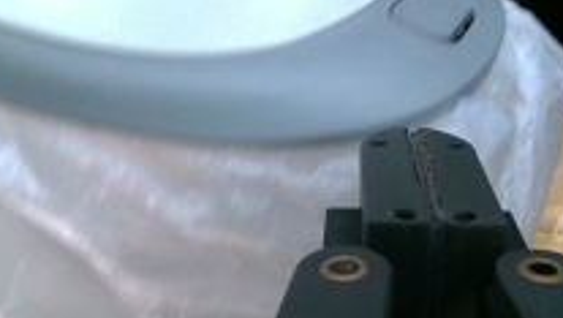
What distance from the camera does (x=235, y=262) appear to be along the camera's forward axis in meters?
0.126

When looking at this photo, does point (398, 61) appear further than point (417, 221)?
Yes

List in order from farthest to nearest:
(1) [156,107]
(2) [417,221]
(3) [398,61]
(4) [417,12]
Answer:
(4) [417,12]
(3) [398,61]
(1) [156,107]
(2) [417,221]

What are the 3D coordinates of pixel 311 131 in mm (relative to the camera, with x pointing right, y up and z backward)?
(7, 6, -124)

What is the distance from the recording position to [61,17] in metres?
0.141

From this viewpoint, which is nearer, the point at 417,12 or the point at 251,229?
the point at 251,229

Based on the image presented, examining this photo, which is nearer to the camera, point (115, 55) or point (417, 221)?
point (417, 221)

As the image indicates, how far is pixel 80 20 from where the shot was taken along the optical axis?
0.141 metres

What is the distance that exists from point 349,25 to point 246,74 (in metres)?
0.039

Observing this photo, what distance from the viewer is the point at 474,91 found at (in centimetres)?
15.3

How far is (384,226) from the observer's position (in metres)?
0.083

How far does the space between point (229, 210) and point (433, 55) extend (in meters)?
0.069

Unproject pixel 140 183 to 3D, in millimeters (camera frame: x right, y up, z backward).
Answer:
(-27, -5, -123)

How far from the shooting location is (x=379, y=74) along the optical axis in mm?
139

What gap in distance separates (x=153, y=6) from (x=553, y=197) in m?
0.477

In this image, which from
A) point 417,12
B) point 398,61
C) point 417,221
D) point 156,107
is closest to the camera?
point 417,221

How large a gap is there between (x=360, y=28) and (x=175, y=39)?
48 mm

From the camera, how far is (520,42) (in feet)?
0.630

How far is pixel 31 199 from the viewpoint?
0.129 meters

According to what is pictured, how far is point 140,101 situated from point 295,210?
1.48 inches

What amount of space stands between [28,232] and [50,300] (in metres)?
0.017

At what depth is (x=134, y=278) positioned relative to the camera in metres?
0.130

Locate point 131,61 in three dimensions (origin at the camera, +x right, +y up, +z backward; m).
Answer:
(-0.030, 0.020, -0.130)
